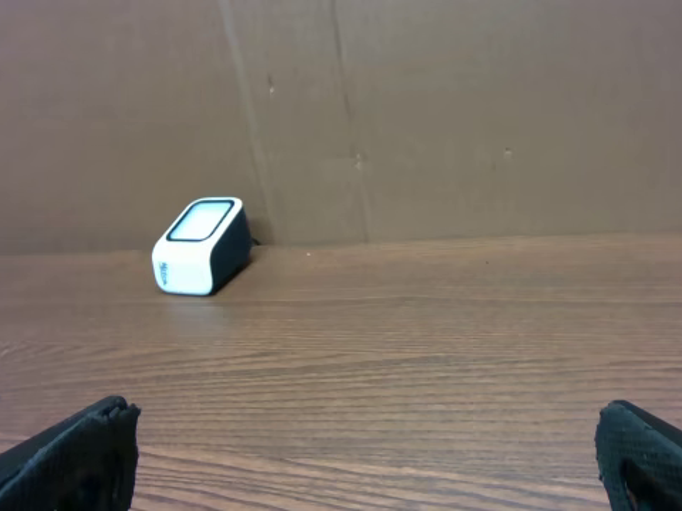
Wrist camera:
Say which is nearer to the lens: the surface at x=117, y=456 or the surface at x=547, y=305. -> the surface at x=117, y=456
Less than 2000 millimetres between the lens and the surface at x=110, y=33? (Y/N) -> Y
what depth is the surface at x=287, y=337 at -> 476 millimetres
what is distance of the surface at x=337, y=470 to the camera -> 315 millimetres
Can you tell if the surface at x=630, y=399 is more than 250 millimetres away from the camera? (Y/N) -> Y
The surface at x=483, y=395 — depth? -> 351 millimetres
